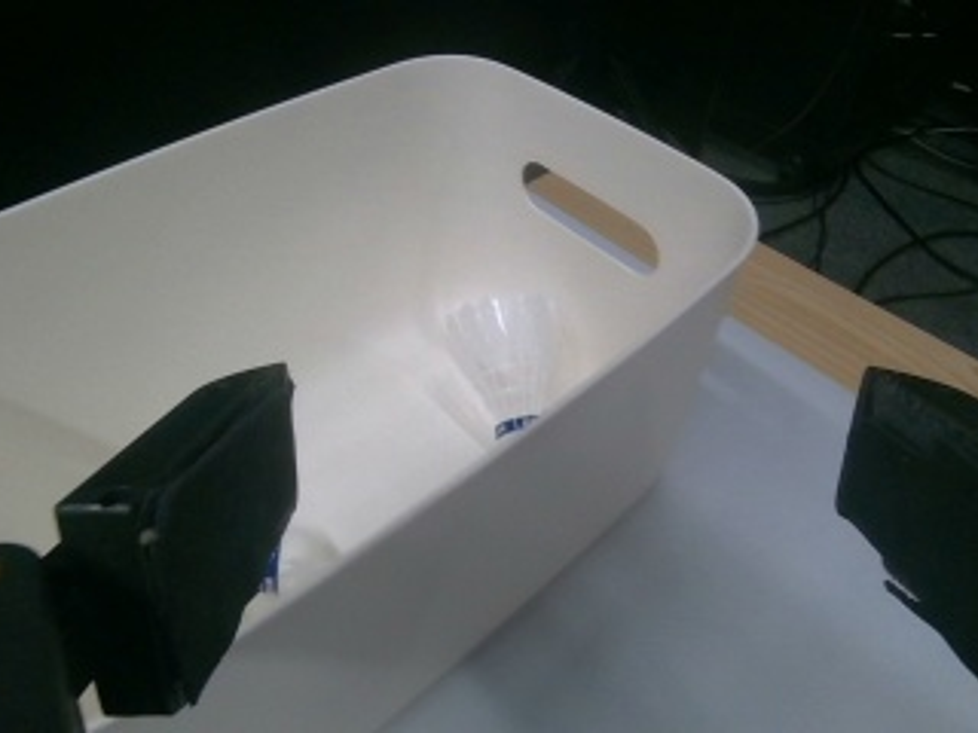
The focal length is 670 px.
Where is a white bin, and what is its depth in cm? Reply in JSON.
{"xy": [288, 239], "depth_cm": 30.3}
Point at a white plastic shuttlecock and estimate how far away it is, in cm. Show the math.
Position in the image: (502, 328)
Edge pixels: (471, 378), (556, 335)
Size in the image = sqrt((556 - 471)^2 + (378 - 335)^2) = 95 px
True size ≈ 5.1 cm
Depth = focal length * true size / size in the image = 670 * 5.1 / 95 = 36.0 cm
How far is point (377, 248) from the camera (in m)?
0.342
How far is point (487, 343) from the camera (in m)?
0.365
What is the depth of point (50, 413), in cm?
26.9
